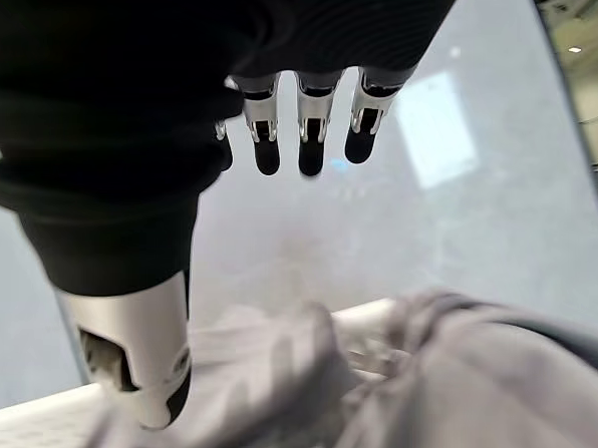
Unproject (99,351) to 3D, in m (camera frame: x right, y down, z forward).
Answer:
(-0.043, 0.027, 0.065)

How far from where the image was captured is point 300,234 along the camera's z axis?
0.358 meters

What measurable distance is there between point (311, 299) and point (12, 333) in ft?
1.293

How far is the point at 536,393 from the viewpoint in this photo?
107mm

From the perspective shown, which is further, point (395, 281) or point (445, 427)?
point (395, 281)

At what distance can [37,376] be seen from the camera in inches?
15.12

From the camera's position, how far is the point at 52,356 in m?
0.383

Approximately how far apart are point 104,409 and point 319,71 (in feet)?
0.770

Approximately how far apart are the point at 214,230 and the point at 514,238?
1.048ft

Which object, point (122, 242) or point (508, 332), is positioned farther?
point (508, 332)

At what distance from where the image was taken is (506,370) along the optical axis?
0.120 meters

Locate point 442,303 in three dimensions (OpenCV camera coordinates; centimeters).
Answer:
(7.4, 4.1, 16.5)

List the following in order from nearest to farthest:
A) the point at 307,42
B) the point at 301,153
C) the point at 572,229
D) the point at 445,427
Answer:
the point at 307,42 → the point at 445,427 → the point at 301,153 → the point at 572,229

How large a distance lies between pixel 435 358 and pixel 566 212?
0.286 meters

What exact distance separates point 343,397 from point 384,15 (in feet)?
0.494

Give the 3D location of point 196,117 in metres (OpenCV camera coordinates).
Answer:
(-0.018, -0.019, 0.056)

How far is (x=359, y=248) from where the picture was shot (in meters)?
0.349

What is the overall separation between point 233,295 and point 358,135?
0.266 metres

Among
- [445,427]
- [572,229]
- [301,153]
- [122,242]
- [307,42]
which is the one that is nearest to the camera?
[122,242]

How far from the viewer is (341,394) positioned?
0.150 metres

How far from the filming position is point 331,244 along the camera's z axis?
0.353m

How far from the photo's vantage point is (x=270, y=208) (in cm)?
36.3

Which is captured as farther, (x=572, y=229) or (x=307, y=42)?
(x=572, y=229)
